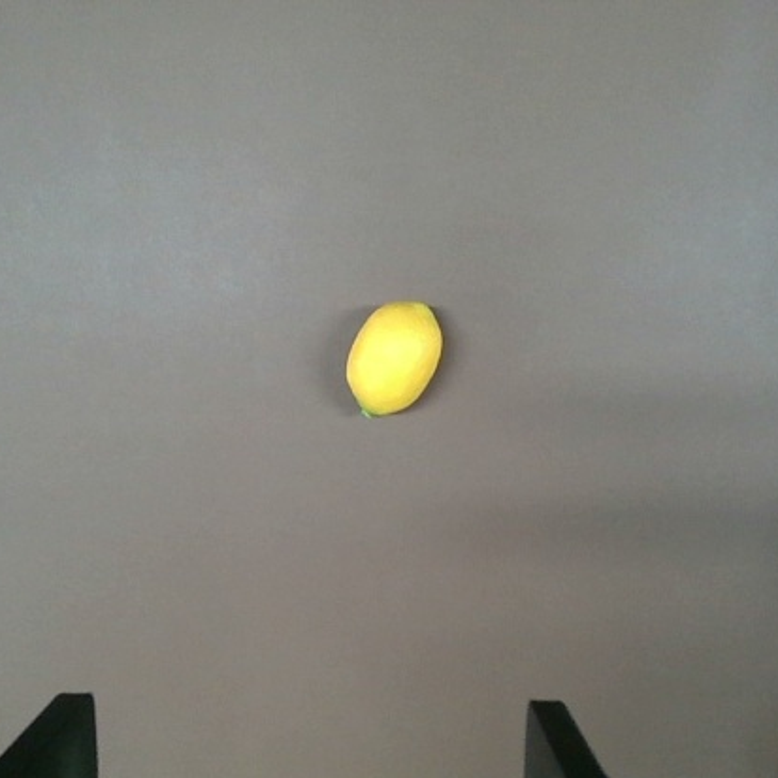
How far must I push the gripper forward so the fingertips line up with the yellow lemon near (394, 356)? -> 36.6cm along the approach axis.
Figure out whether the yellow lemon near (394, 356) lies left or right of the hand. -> The answer is right.
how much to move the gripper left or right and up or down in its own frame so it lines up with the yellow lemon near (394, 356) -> Go 3.6cm to the right and 10.4cm up.
